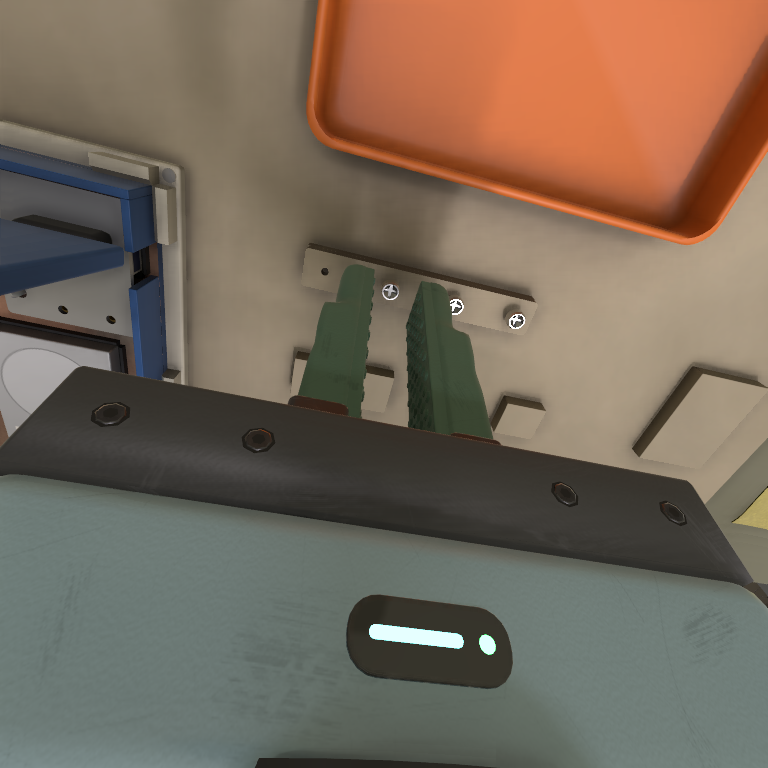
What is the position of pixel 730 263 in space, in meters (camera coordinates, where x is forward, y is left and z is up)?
(0.176, -0.152, 0.053)

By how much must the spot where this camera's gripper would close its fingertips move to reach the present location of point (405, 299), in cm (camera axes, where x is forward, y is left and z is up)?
(2.4, -0.7, 0.4)

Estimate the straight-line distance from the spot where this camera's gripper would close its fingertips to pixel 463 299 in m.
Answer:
0.040

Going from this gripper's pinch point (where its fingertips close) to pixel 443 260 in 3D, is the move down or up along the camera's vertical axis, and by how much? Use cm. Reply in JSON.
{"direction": "up", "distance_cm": 2.2}

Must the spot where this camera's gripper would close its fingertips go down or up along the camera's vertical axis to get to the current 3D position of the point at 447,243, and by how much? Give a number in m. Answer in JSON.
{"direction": "up", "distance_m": 0.028}

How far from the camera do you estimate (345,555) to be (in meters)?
0.049

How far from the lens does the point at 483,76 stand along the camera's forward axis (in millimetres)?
137

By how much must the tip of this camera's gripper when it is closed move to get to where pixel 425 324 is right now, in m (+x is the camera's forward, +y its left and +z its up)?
(-0.027, -0.010, -0.014)

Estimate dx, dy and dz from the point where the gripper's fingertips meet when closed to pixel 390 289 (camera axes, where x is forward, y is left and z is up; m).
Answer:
(0.018, 0.000, 0.007)

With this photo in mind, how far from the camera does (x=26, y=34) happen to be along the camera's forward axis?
5.26 inches

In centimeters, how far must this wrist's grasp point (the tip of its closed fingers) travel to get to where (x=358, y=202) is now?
4.5

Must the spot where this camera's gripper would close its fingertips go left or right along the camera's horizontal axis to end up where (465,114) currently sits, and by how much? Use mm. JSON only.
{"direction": "right", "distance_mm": 26}

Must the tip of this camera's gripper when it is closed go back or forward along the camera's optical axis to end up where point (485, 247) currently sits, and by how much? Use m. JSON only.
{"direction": "forward", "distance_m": 0.022}

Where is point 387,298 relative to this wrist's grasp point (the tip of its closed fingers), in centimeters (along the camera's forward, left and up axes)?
(1.7, 0.1, 0.3)

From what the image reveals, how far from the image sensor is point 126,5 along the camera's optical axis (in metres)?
0.130

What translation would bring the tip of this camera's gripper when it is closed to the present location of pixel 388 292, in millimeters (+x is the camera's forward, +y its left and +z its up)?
(18, 1, 6)

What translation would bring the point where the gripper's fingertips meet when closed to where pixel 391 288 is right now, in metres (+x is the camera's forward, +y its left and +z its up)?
(0.017, 0.000, 0.008)
